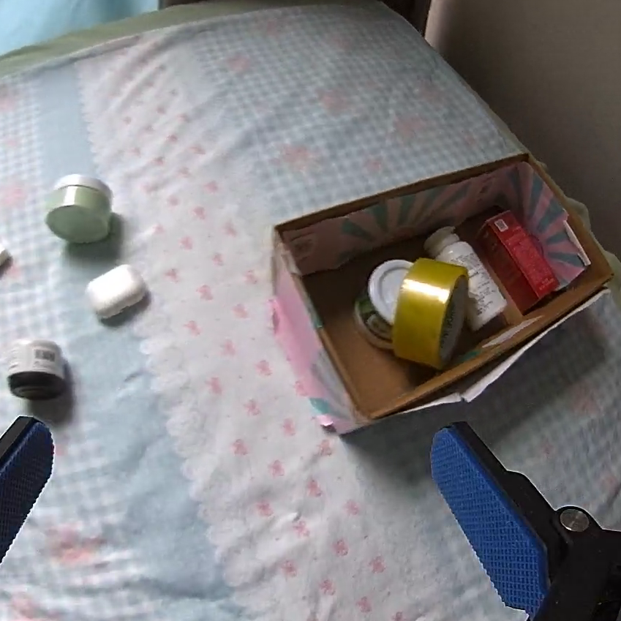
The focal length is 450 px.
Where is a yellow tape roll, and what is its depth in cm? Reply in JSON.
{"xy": [431, 312], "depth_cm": 34.4}
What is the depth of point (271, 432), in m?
0.39
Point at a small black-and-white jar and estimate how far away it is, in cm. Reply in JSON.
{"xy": [37, 369], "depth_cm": 36.8}
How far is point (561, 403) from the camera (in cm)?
38.4
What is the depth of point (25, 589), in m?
0.31
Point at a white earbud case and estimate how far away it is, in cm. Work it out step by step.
Position in the image: (116, 292)
Edges: (91, 306), (142, 278)
Size in the image = sqrt((142 - 91)**2 + (306 - 278)**2) = 58 px
Real size ~ 5.9 cm
Distance from the camera = focal length * real size / size in the image = 450 * 5.9 / 58 = 45.8 cm
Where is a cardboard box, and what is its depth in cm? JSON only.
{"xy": [321, 352], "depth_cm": 33.5}
